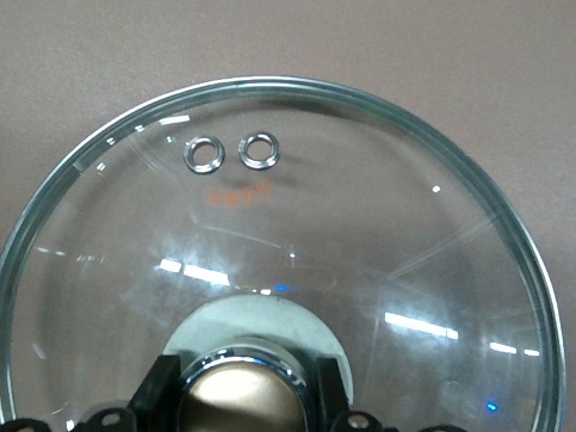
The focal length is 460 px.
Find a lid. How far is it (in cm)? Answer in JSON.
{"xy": [293, 213], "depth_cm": 20.7}
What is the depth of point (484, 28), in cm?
21.1
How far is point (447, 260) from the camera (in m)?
0.20
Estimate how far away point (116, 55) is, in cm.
22.0
